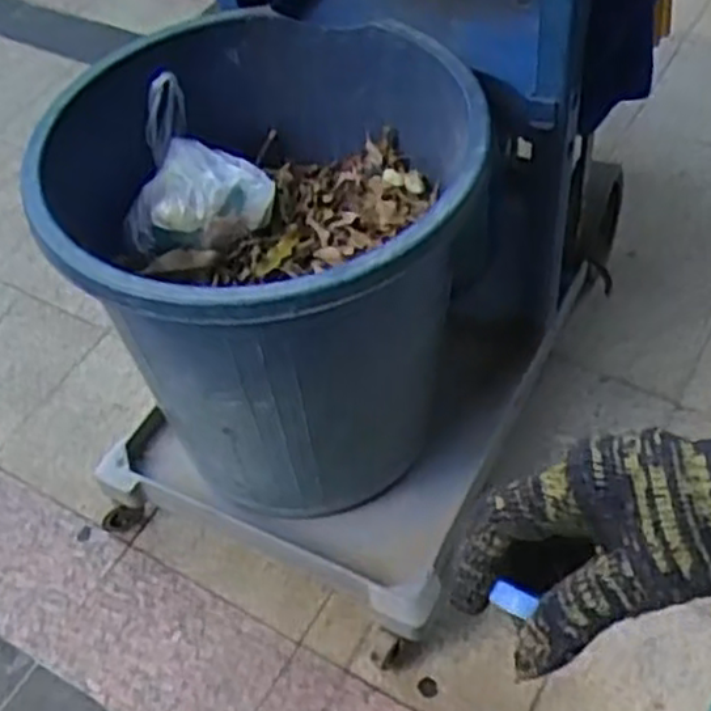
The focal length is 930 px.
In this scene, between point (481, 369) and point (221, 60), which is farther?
point (481, 369)

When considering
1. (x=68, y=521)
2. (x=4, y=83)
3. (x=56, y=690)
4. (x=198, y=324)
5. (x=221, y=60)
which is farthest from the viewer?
(x=4, y=83)

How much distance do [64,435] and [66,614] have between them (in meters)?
0.292

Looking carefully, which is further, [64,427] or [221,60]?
[64,427]

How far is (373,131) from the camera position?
1.123 metres

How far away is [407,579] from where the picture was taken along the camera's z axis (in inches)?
44.82

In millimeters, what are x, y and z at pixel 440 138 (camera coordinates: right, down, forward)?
(94, -241, 1032)

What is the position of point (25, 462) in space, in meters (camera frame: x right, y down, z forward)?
(-0.508, 0.165, 1.410)

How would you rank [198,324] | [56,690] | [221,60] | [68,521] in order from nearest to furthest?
[198,324] < [221,60] < [56,690] < [68,521]

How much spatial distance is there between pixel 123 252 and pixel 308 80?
294 millimetres

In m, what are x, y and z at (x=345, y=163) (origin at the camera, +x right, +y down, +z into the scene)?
(-0.014, -0.246, 1.187)

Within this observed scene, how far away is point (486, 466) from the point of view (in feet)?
4.201

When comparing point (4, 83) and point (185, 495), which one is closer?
point (185, 495)

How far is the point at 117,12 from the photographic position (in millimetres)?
2029

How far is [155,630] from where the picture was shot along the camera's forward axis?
4.115 feet

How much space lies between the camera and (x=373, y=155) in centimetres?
114.7

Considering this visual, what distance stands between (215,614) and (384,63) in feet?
2.460

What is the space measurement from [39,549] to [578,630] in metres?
1.112

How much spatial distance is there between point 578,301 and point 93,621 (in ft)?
2.844

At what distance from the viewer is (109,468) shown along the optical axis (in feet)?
4.021

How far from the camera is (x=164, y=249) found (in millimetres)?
1044

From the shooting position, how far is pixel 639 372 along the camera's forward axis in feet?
4.841

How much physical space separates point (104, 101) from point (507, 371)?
0.712 m
